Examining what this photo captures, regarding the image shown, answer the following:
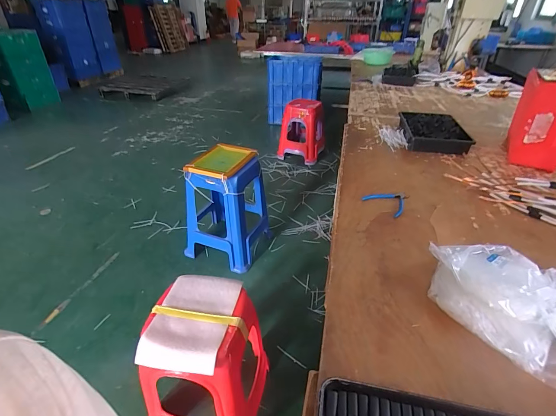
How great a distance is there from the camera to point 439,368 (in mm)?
526

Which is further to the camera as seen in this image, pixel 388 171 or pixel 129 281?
pixel 129 281

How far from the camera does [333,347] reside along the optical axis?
1.838 ft

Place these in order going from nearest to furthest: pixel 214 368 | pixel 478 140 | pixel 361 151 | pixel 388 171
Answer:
pixel 214 368, pixel 388 171, pixel 361 151, pixel 478 140

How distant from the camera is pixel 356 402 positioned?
1.518ft

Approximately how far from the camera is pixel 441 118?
1590mm

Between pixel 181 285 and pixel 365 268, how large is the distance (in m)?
0.65

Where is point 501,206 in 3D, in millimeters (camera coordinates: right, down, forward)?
(702, -3, 991)

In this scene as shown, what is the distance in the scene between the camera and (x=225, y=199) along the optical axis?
5.518 feet

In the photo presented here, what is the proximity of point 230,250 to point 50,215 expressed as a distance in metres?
1.48

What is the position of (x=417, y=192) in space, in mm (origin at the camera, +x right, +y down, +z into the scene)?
(469, -53, 1056)

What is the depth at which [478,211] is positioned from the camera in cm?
97.1

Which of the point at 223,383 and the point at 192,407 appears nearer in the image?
the point at 223,383

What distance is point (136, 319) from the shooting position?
62.34 inches

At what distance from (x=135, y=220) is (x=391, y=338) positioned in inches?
82.89

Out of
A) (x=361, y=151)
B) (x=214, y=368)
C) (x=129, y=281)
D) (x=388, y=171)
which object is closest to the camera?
(x=214, y=368)

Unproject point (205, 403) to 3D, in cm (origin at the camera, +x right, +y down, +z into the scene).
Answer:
(-27.1, 73.0, 117.4)

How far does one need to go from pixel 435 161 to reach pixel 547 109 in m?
0.40

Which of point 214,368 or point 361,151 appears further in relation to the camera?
point 361,151

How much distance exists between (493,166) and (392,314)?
39.19 inches

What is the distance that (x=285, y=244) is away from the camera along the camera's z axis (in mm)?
2071

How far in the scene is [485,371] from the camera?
1.749ft

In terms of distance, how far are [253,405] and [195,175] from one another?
1072 mm
